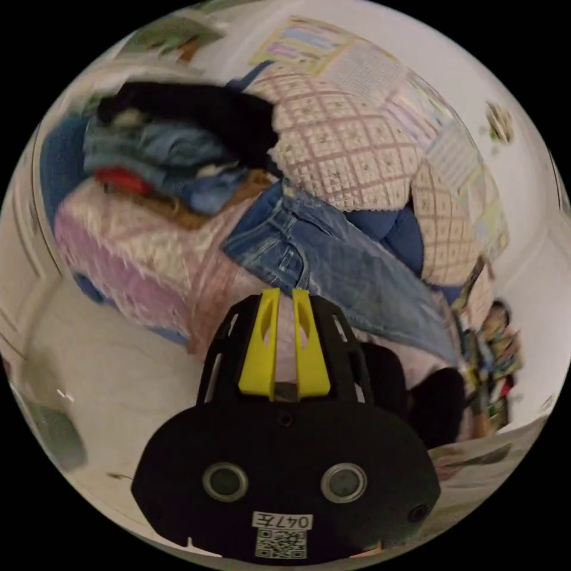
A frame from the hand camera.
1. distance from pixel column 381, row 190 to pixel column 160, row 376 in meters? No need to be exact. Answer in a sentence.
The vector from pixel column 381, row 190 to pixel column 160, row 376 has a length of 1.59 m.
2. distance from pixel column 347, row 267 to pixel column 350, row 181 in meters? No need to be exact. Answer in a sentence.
The vector from pixel column 347, row 267 to pixel column 350, row 181 has a length of 0.57 m.
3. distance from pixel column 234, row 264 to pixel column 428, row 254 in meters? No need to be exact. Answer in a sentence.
The vector from pixel column 234, row 264 to pixel column 428, row 254 has a length of 1.32 m.
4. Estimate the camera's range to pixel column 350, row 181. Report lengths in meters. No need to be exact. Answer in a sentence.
In camera coordinates, pixel column 350, row 181 has a depth of 0.74 m.
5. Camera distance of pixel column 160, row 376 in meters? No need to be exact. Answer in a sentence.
In camera coordinates, pixel column 160, row 376 has a depth of 0.67 m.
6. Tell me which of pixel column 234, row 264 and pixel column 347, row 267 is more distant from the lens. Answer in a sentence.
From the camera's viewpoint, the farther of pixel column 234, row 264 and pixel column 347, row 267 is pixel column 347, row 267.
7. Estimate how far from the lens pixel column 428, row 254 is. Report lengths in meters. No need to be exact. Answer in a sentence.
Pixel column 428, row 254 sits 0.96 m from the camera.
